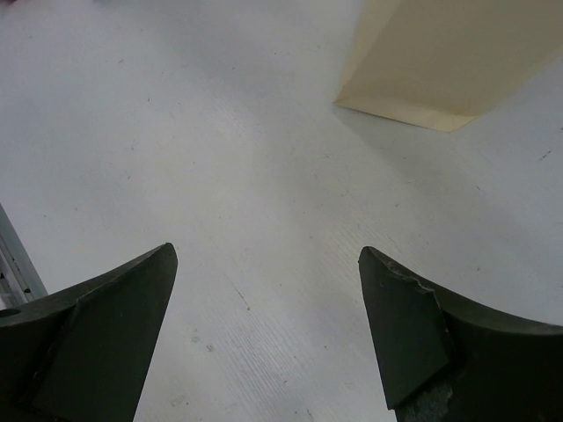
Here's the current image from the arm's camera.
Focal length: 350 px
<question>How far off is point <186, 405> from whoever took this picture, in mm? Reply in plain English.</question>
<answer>I'd estimate 293mm.</answer>
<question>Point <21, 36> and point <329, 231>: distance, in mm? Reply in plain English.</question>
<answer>About 461mm.</answer>
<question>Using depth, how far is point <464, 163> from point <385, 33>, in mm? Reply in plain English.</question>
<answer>Close to 146mm.</answer>
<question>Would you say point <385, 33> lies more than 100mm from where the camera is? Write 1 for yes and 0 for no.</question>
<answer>1</answer>
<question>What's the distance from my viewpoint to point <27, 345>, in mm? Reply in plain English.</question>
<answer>Its depth is about 63mm.</answer>
